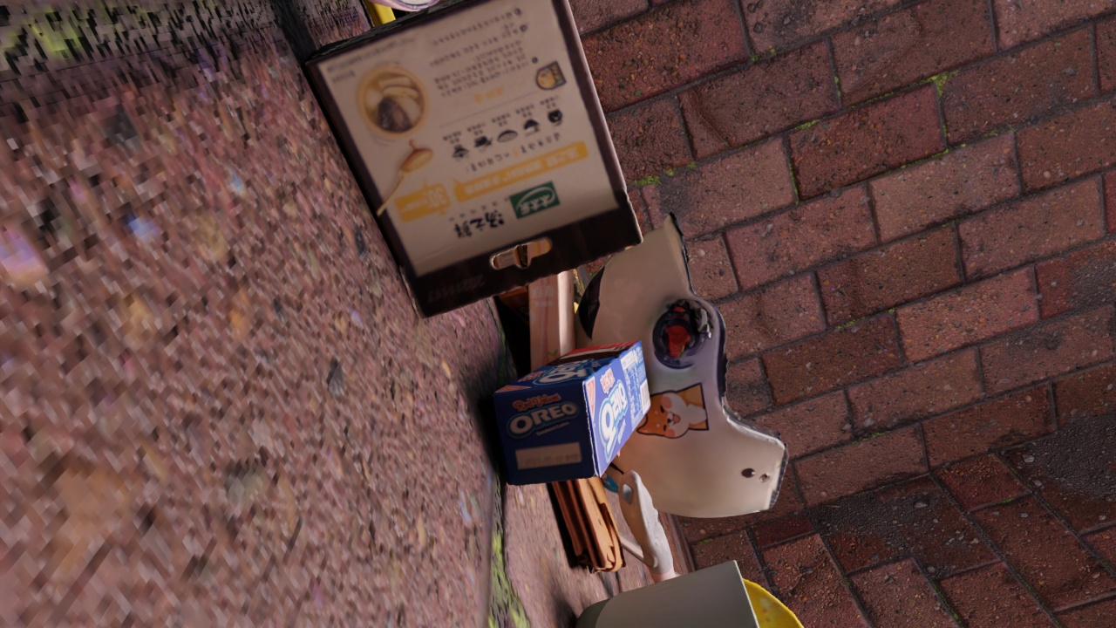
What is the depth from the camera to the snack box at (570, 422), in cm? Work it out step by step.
Opposite edges: (497, 427), (650, 403)
Actual size across the line of sight ≈ 10.2 cm
Size in the image = √((650 − 497)² + (427 − 403)²) = 155 px
Focal length ≈ 800 px
Distance from the camera = focal length × actual size / size in the image = 800 × 10.2 / 155 = 52.6 cm
